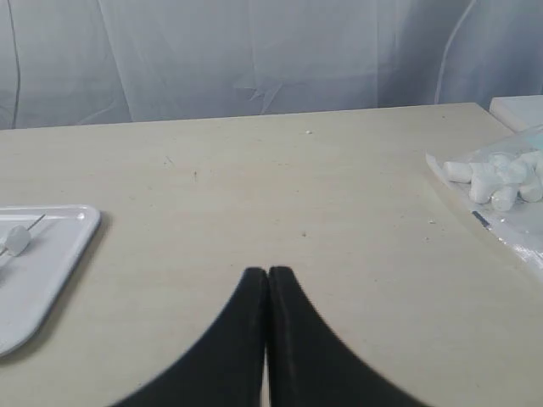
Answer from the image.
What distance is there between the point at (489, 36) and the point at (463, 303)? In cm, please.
around 59.9 cm
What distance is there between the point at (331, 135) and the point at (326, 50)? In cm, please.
around 20.4 cm
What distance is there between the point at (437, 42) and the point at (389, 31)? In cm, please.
around 9.5 cm
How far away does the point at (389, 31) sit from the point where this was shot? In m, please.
around 0.727 m
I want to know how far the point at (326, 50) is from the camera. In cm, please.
around 72.8 cm
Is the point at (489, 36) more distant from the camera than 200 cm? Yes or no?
no
